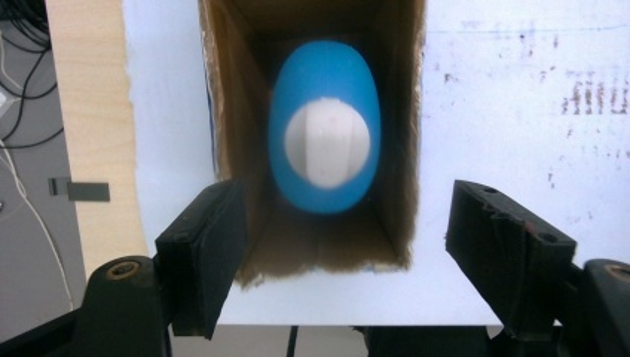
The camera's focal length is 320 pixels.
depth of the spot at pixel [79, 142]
33.8 cm
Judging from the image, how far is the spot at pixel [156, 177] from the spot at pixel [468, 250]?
31.8 cm
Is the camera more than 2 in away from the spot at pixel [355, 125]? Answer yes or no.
yes
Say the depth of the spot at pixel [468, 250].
9.1 cm
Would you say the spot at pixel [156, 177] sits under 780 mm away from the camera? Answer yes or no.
yes
